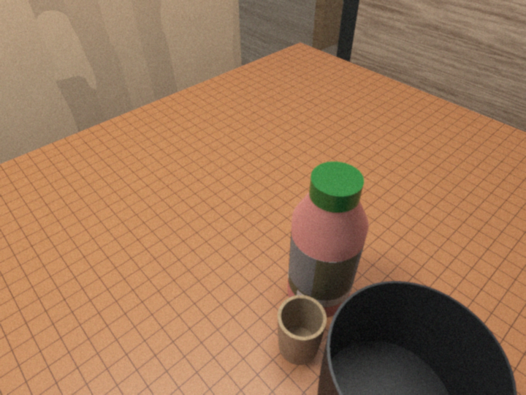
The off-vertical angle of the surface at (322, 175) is 90 degrees.
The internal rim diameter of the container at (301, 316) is 1.0 in.
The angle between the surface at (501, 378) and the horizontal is 90 degrees.
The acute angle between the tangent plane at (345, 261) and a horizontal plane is 89 degrees.
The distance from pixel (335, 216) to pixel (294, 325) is 3.9 in.
